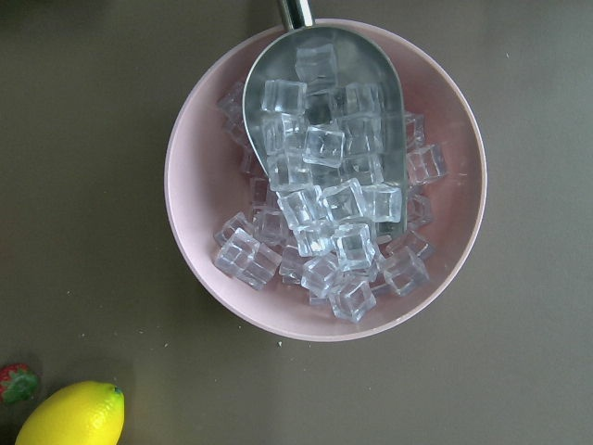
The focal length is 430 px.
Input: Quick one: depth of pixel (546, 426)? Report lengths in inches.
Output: 13.9 inches
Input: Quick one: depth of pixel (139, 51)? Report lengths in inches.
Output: 14.5 inches
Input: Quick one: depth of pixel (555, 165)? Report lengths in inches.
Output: 13.8 inches
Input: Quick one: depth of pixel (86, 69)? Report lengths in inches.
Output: 14.6 inches
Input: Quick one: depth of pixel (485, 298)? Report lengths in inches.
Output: 13.9 inches
